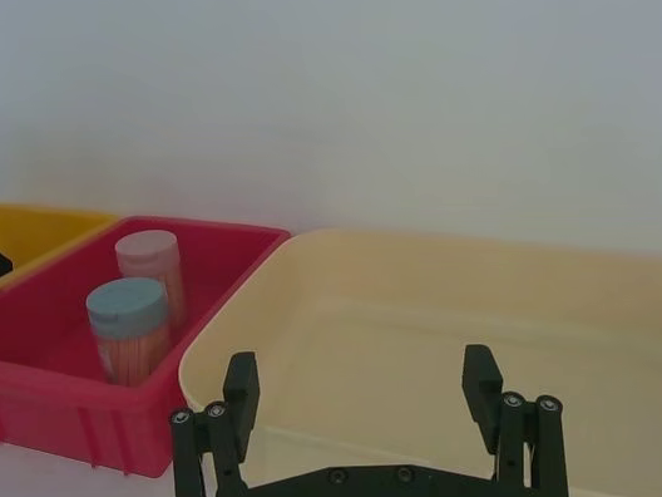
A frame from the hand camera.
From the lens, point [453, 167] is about 416 mm away.
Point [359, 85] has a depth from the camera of 413 mm.
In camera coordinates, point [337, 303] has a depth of 464 mm.
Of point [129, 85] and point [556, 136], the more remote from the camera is point [129, 85].
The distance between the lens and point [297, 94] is 432 mm.
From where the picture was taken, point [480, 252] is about 416 mm away.
